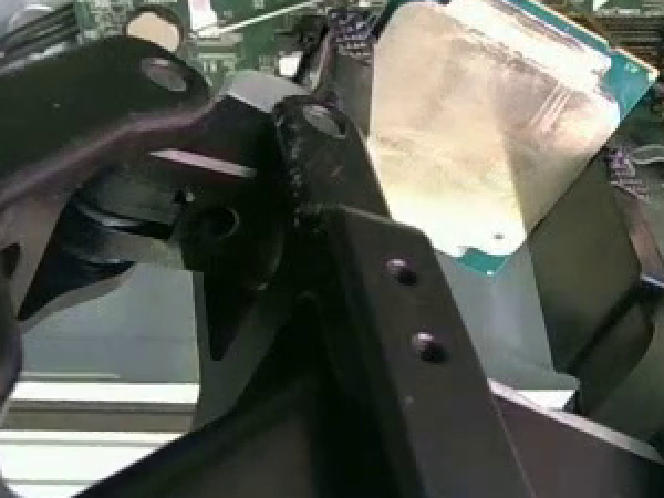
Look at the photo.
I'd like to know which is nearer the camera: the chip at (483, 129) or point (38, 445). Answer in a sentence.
For the chip at (483, 129) versus point (38, 445), closer to the camera is the chip at (483, 129).

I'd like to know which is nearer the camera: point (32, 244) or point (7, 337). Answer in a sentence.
For point (32, 244) versus point (7, 337), closer to the camera is point (7, 337).

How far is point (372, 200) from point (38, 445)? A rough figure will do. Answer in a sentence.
distance from point (372, 200) to point (38, 445) is roughly 20 centimeters

